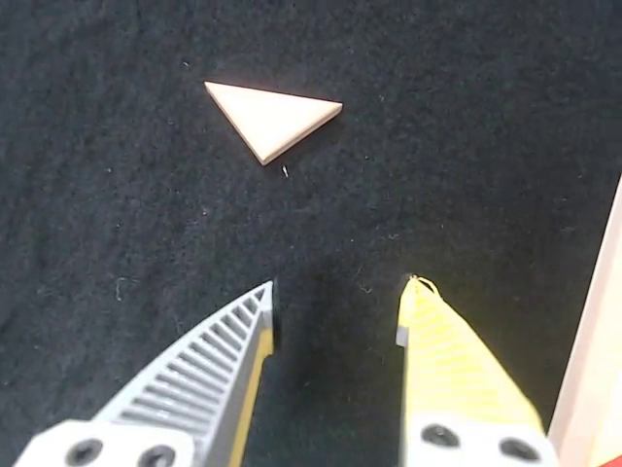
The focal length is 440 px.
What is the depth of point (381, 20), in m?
0.171
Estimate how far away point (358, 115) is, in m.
0.165
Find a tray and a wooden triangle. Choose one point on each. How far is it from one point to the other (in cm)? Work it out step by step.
Tray: at (594, 360), depth ≈ 14.7 cm
Wooden triangle: at (272, 117), depth ≈ 15.5 cm
Offset across the image ≈ 13.5 cm
Depth offset = 15.5 − 14.7 = 0.8 cm
Distance = √(offset across the image² + depth offset²) = √(13.5² + 0.8²) = 13.5 cm
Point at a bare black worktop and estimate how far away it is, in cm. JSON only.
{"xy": [116, 244], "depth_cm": 15.6}
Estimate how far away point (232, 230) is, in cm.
15.8
